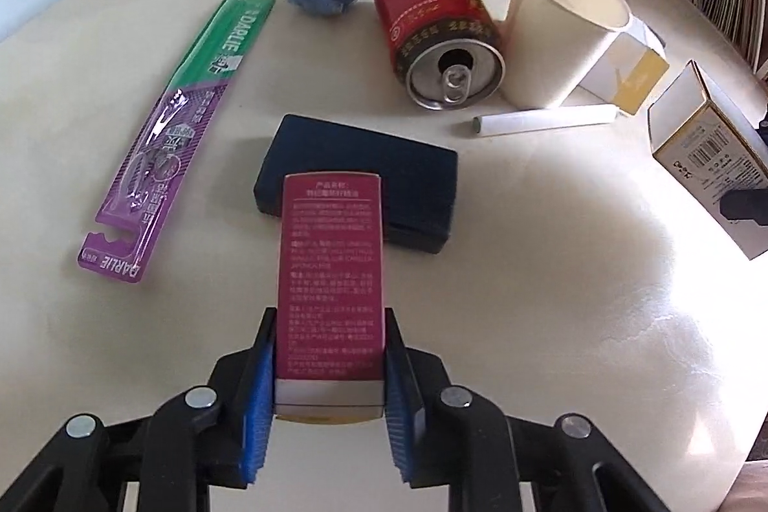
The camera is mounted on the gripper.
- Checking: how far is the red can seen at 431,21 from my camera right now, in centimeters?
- Depth: 16.6 centimeters.
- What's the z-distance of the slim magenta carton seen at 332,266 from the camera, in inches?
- Depth: 4.1 inches.
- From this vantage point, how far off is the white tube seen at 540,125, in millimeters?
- Estimated at 211 millimeters.
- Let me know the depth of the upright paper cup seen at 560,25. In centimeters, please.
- 14.7 centimeters, roughly.
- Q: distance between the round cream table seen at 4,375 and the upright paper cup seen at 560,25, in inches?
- Somewhere around 13.3 inches.
